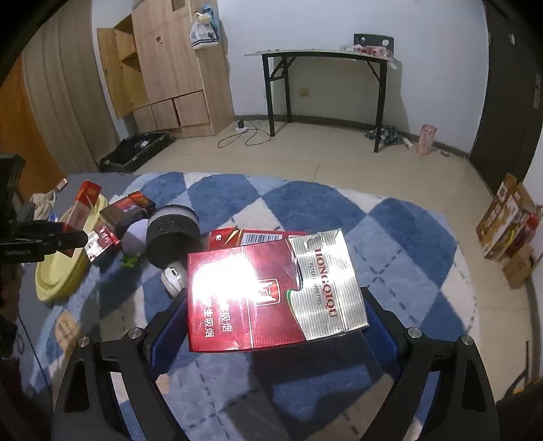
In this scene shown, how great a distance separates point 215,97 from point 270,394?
79.38 inches

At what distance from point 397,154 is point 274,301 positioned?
1621 millimetres

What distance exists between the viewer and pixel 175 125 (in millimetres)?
1680

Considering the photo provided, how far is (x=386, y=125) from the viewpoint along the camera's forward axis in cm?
145.6

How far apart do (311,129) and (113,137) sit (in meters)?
2.155

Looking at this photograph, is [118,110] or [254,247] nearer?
[254,247]

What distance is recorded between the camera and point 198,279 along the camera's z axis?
0.099m

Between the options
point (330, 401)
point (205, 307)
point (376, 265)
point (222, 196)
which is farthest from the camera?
point (222, 196)

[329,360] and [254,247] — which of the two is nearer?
[254,247]

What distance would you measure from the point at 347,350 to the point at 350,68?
1.872m

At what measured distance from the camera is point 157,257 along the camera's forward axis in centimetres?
20.5

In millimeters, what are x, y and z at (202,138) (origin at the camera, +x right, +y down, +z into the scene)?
(-658, -882, 1698)

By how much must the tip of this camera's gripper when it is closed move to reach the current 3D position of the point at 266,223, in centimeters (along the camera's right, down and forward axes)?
(-1.1, -5.1, 13.3)

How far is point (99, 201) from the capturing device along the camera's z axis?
335 mm

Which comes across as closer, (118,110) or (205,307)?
(205,307)

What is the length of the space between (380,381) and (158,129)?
7.985ft

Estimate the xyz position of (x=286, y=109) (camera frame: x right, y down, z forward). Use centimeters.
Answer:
(11.4, -114.6, 166.2)

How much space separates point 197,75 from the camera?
1.253 m

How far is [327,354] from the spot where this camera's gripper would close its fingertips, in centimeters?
8.7

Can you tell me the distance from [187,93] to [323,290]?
6.478 feet

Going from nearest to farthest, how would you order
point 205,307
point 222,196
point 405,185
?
1. point 205,307
2. point 222,196
3. point 405,185

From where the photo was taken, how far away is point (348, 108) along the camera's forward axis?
148.5 centimetres

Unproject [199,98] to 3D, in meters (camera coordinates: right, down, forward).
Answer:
(-0.645, -1.166, 1.425)

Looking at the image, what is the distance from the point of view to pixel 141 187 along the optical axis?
372 mm

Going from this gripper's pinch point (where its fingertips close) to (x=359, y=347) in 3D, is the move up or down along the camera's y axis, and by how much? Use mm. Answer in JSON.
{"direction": "down", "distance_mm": 63}

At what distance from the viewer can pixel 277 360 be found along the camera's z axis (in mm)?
163

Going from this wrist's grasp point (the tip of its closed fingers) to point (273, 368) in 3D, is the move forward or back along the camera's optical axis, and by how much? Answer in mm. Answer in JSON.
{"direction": "forward", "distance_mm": 29}
